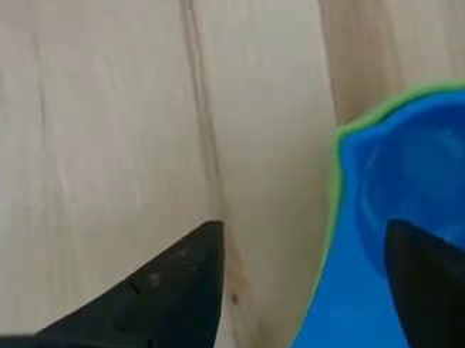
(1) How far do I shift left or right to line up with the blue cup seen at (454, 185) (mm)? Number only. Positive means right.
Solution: 48
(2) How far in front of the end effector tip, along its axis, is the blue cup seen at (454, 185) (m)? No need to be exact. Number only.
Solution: 0.04
